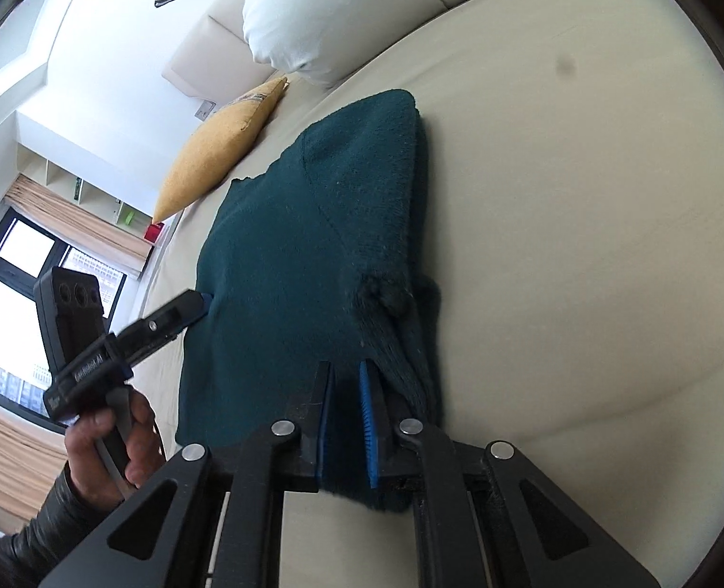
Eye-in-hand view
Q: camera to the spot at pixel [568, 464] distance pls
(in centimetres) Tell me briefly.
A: Looks like 5.2 centimeters.
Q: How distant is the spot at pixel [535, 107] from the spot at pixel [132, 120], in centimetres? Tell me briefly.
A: Estimated: 232.6 centimeters.
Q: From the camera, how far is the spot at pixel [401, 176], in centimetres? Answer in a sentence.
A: It's roughly 11.8 centimeters from the lens.
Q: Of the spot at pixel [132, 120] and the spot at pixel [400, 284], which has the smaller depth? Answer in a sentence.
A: The spot at pixel [400, 284] is closest.
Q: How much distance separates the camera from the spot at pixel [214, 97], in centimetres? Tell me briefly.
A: 125.7 centimeters from the camera.
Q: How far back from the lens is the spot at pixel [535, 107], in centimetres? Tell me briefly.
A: Depth: 9.4 centimeters.
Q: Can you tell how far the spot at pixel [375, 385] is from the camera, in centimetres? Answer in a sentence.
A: It's about 9.0 centimeters away.
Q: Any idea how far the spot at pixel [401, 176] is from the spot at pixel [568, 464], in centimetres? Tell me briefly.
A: Around 12.1 centimeters, point to point.
